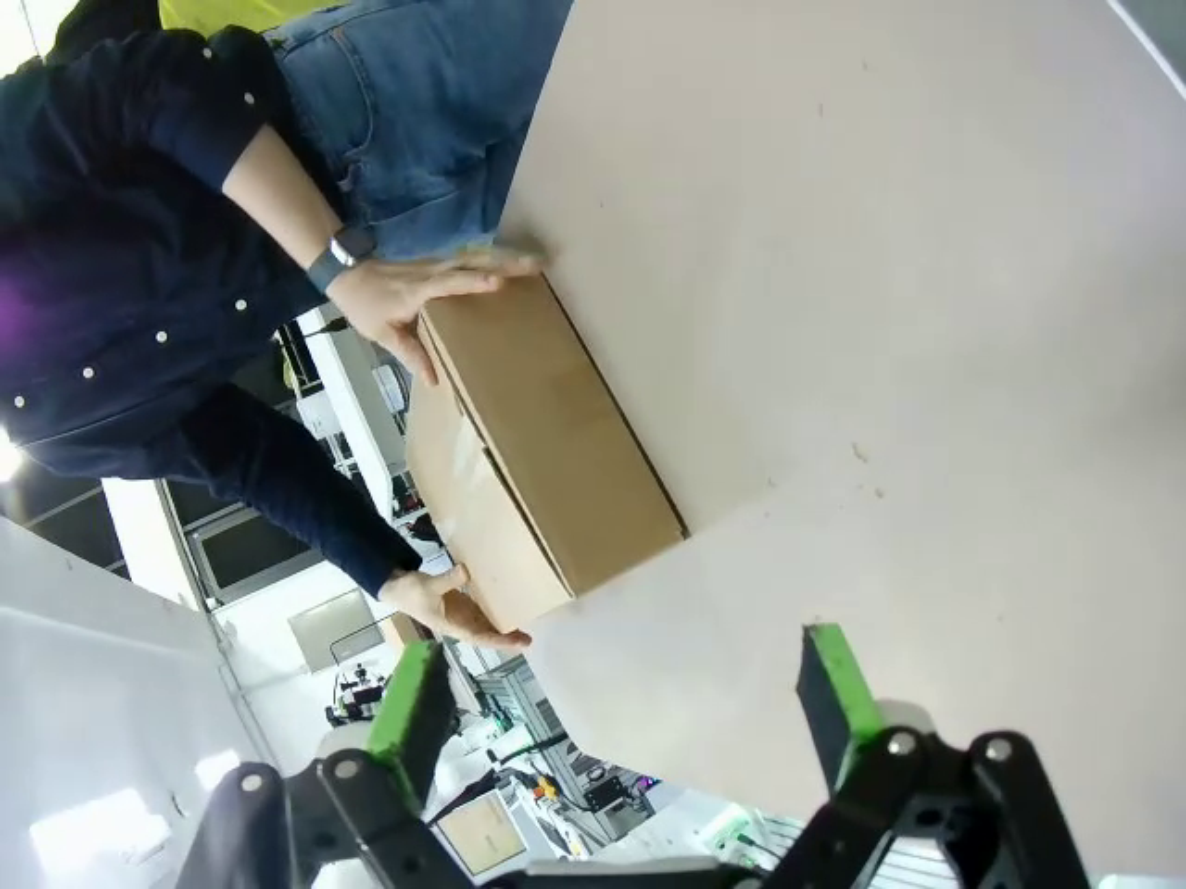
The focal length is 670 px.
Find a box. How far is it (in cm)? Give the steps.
Position in the image: (542, 491)
Opposite edges: (434, 300), (592, 588)
Apparent span = √((592 − 434)² + (588 − 300)²) = 328 px
Physical span ≈ 23.9 cm
Distance = focal length × physical span ÷ apparent span = 670 × 23.9 ÷ 328 = 48.8 cm
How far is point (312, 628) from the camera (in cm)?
564.5
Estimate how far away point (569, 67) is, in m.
0.38
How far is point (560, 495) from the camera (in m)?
0.47
